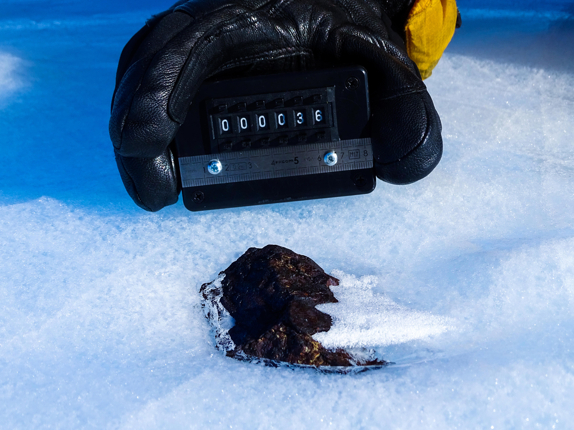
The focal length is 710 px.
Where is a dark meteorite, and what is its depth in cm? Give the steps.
Pixel: (280, 308)
Opposite edges: (237, 260), (335, 365)
Size in pixels = √((335 − 237)² + (365 − 260)²) = 144 px
Actual size ≈ 5.8 cm
Depth = focal length × actual size / size in pixels = 710 × 5.8 / 144 = 28.6 cm
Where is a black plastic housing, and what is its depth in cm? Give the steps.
Pixel: (265, 104)
Opposite edges: (179, 154), (368, 112)
Size in pixels = √((368 − 179)² + (154 − 112)²) = 194 px
Actual size ≈ 8.6 cm
Depth = focal length × actual size / size in pixels = 710 × 8.6 / 194 = 31.5 cm
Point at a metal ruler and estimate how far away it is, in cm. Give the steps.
Pixel: (277, 162)
Opposite edges: (181, 172), (372, 151)
Size in pixels = √((372 − 181)² + (172 − 151)²) = 192 px
Actual size ≈ 8.6 cm
Depth = focal length × actual size / size in pixels = 710 × 8.6 / 192 = 31.8 cm
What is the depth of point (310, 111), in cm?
31.5
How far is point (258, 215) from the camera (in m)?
0.344
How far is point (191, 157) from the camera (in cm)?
32.1
